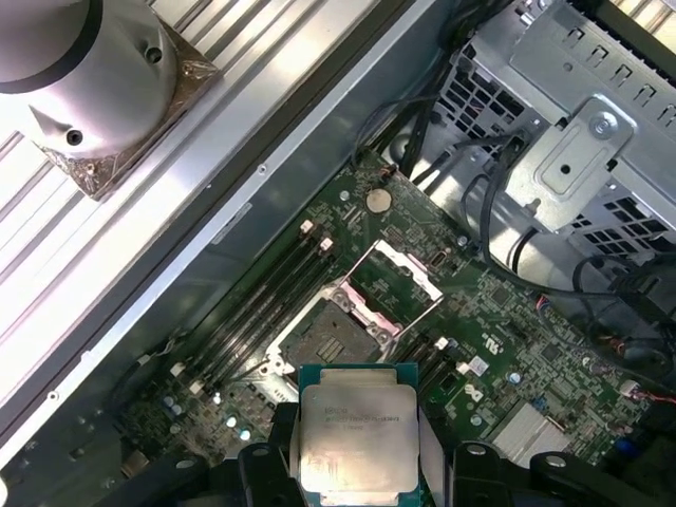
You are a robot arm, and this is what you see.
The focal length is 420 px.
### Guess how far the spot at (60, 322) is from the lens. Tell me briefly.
That's 360 mm.

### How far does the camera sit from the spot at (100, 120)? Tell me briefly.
324 mm.

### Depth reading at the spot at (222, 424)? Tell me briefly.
Estimated at 328 mm.

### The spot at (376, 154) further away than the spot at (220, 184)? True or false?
True.

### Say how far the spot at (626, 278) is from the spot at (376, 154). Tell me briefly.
Roughly 199 mm in a straight line.

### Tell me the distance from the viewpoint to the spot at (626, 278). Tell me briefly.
Maybe 277 mm.

